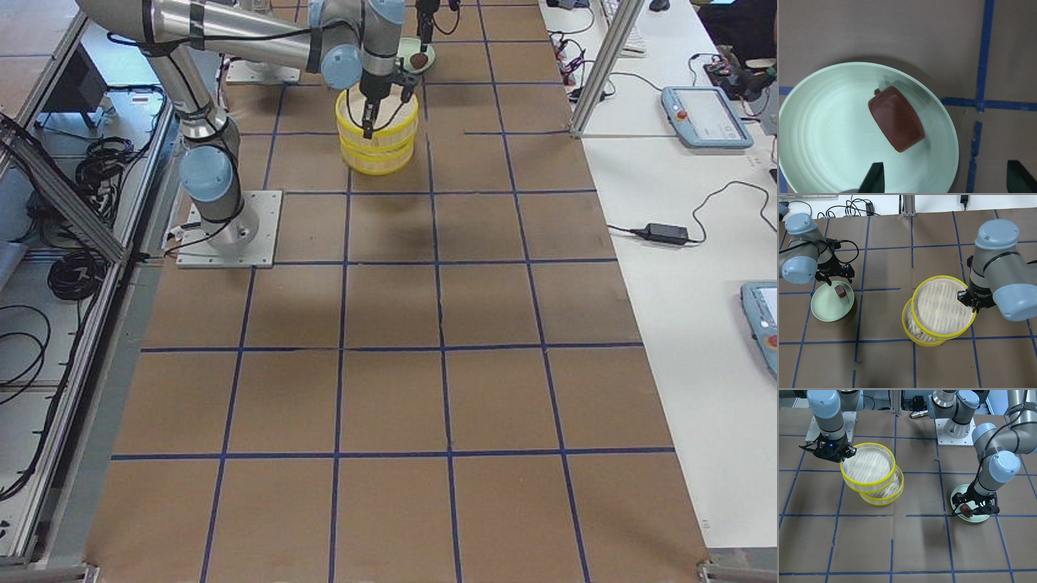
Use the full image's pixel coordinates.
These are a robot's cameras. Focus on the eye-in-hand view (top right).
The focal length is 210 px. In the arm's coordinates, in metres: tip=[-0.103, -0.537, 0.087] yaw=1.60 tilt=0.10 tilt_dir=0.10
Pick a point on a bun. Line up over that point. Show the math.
Bun: at (896, 124)
Where the gripper would land: (938, 128)
Error right in the picture ≈ -0.043 m
Error up in the picture ≈ 0.017 m
Picture right, in the arm's axes = (cos(yaw), sin(yaw)) = (cos(1.60), sin(1.60)) = (-0.029, 1.000)
Picture up, in the arm's axes = (-sin(yaw), cos(yaw)) = (-1.000, -0.029)
Move = error right * picture right + error up * picture up = -0.043 * (-0.029, 1.000) + 0.017 * (-1.000, -0.029) = (-0.016, -0.043) m
Target = tip + move = (-0.103, -0.537) + (-0.016, -0.043) = (-0.119, -0.580) m
Distance to move = sqrt((-0.016)^2 + (-0.043)^2) = 0.046 m
Lined up before moving (within 0.02 m)? 0.046 >= 0.02, so no
